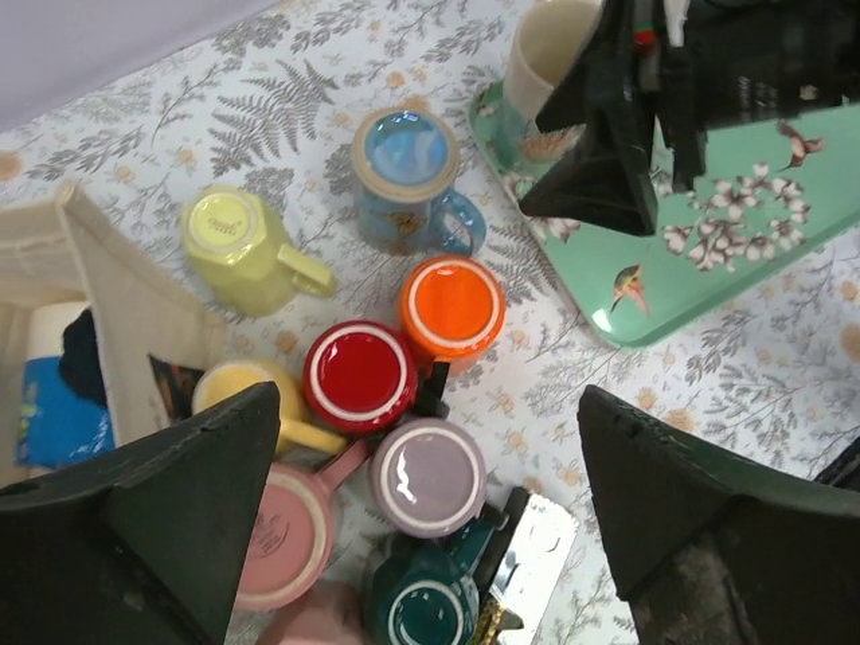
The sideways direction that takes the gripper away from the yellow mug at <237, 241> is right.
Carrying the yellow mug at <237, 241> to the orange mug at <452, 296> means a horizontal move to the right in the frame.
